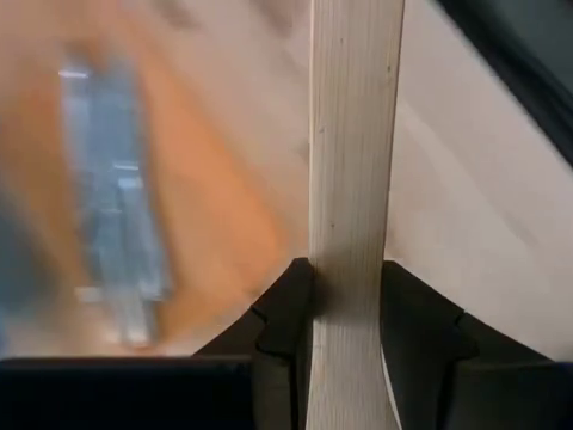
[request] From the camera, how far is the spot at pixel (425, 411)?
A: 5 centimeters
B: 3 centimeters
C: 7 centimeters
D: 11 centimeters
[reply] C
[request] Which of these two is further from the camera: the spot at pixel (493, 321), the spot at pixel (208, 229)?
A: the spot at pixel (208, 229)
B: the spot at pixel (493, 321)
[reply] A
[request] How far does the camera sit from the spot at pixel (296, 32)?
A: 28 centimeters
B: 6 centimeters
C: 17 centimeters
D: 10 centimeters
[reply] A
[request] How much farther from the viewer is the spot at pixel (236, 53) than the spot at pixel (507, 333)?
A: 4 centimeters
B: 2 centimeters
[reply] A
